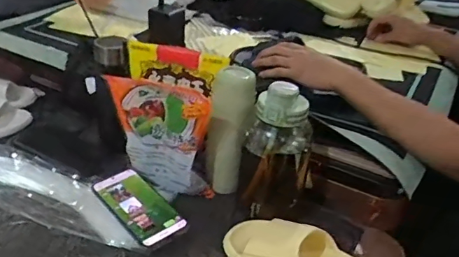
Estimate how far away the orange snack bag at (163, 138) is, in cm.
73.0
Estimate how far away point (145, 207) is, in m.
0.68
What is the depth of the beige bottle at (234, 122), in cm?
74.0
